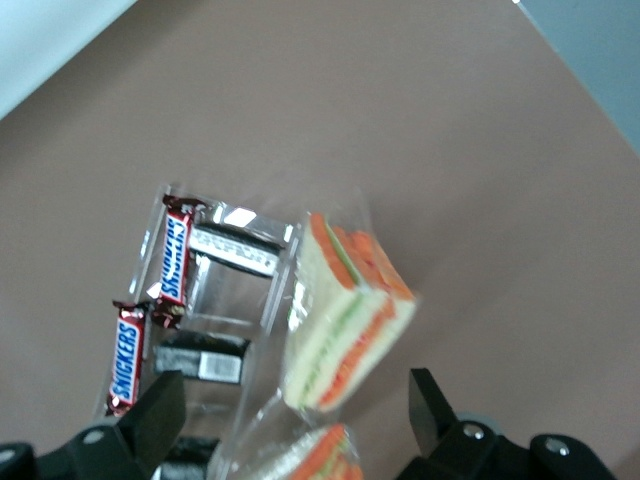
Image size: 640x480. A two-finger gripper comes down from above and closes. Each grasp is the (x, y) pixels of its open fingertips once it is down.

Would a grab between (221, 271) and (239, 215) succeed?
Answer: Yes

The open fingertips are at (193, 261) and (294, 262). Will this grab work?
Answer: No

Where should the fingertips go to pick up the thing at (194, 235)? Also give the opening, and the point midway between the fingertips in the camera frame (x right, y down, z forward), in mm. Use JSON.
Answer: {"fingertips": [[232, 276], [252, 218]], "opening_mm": 55, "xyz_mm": [-73, 6, 344]}

